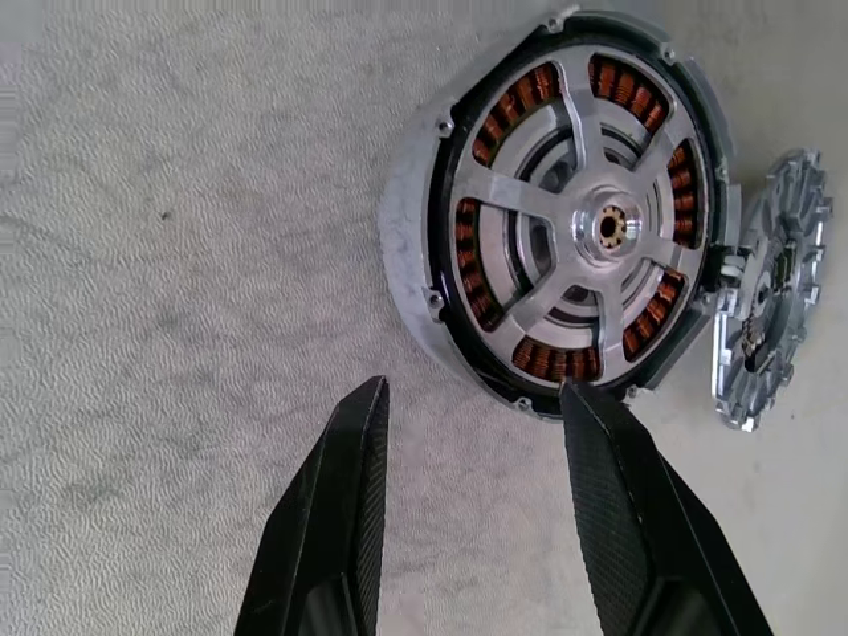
> Am I right that the motor housing near column 408, row 272 is wider than 20 cm? Format: JSON
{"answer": false}
> I want to know how far the spoked rotor near column 583, row 225 is from the motor housing near column 408, row 272. [cm] Format: JSON
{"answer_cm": 4.3}
> From where the camera stands, is the lid near column 769, row 312 or the motor housing near column 408, row 272 closer? Format: JSON
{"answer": "motor housing"}
> What's the depth of the spoked rotor near column 583, row 225 in this frame, in cm? Format: JSON
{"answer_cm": 12.3}
